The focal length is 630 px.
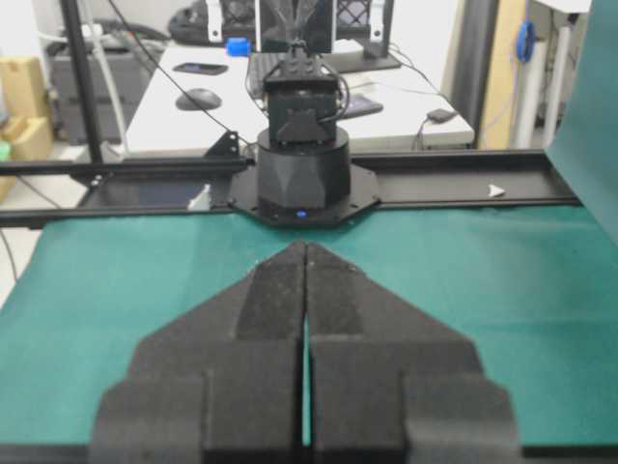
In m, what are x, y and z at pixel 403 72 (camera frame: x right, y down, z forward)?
(0.217, -0.373, 1.392)

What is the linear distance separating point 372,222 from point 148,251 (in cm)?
27.5

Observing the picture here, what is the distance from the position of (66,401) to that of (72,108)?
2.804m

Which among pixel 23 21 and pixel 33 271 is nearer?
pixel 33 271

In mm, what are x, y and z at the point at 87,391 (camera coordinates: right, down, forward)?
(-185, 128, 533)

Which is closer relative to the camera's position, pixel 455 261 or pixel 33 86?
pixel 455 261

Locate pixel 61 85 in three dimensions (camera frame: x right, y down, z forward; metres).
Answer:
(-1.167, -0.745, 3.003)

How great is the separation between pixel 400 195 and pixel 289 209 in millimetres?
170

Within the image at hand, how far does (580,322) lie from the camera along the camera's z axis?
61.1 centimetres

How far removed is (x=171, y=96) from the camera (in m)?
1.256

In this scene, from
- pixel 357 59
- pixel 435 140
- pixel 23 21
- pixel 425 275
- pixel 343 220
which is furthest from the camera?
pixel 23 21

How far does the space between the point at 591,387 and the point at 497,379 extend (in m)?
0.078

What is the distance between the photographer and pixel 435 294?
2.144 ft

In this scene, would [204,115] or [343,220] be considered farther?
[204,115]

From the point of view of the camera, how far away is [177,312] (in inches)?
24.76

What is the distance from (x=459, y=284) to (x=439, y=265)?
0.040 metres

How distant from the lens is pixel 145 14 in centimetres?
277.4

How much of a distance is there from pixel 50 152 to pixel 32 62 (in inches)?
17.52

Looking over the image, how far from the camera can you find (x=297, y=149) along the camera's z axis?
2.454 feet

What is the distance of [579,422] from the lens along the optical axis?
1.635 ft

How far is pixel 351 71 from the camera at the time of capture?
1407mm

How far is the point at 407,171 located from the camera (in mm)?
927

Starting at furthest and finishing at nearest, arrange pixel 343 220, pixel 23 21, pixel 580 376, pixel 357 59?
pixel 23 21 > pixel 357 59 > pixel 343 220 > pixel 580 376
